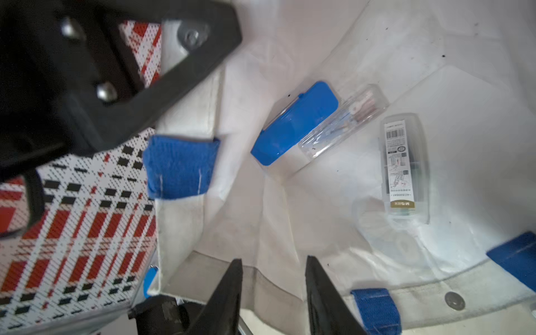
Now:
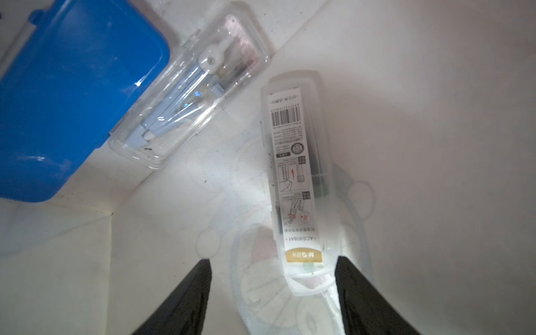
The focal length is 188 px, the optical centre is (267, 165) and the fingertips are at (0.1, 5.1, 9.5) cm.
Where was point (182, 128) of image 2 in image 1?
[332, 141]
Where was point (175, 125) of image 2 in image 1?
[329, 138]
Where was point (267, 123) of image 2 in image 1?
[383, 137]
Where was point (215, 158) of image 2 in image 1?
[346, 159]
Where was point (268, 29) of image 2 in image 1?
[386, 94]
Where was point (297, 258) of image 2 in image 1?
[398, 205]
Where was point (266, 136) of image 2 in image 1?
[381, 144]
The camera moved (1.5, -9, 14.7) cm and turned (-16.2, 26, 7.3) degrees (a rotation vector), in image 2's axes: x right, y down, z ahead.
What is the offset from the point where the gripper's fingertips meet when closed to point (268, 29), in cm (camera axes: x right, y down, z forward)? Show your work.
Match in image 1: (386, 94)
Lens distortion: small, but non-square pixels can throw off triangulation
Depth by eye: about 12.4 cm
Right of the camera: about 0.0 cm
Down from the camera: about -8.4 cm
From the fingertips = (right, down, depth) - fingertips = (0.0, -8.4, 12.4) - (0.1, 5.1, 9.5) = (-0.1, -13.5, 2.9) cm
Would closing now pinch that exact spot? no
